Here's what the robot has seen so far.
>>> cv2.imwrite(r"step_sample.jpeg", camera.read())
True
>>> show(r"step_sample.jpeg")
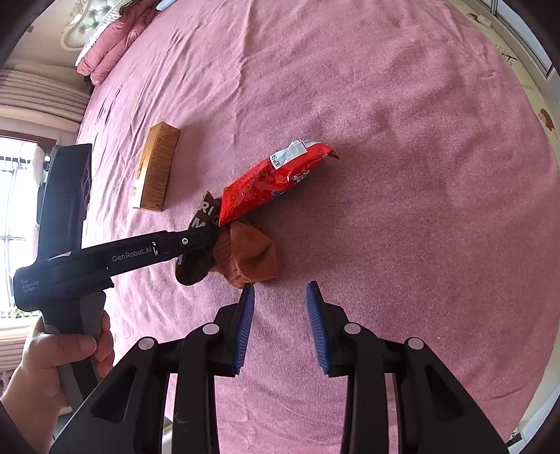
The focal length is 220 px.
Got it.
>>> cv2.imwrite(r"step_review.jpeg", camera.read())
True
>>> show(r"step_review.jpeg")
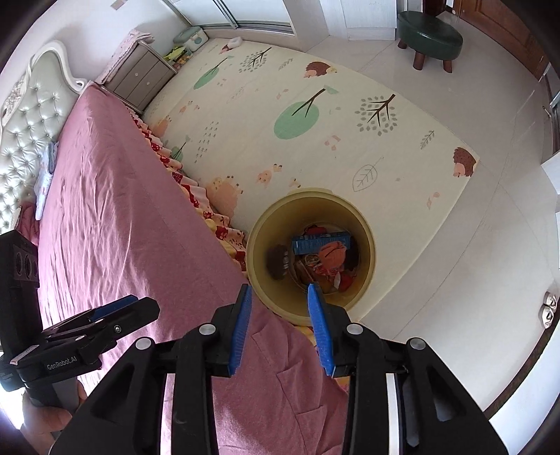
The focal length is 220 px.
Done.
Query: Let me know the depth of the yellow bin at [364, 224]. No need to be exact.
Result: 41 centimeters
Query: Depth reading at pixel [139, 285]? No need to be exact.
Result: 27 centimeters
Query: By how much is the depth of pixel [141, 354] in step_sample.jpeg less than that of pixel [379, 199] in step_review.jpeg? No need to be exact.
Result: 60 centimeters
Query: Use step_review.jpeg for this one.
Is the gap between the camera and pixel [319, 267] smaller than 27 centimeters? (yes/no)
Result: no
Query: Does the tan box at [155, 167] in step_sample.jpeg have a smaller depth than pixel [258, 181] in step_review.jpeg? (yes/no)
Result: yes
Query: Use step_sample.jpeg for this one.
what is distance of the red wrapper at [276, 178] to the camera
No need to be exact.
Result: 16 centimeters
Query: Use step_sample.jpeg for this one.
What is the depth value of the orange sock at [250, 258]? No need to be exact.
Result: 16 centimeters
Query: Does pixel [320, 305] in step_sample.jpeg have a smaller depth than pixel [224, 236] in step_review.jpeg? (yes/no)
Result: yes
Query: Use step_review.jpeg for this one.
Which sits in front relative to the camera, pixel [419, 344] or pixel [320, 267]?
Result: pixel [419, 344]
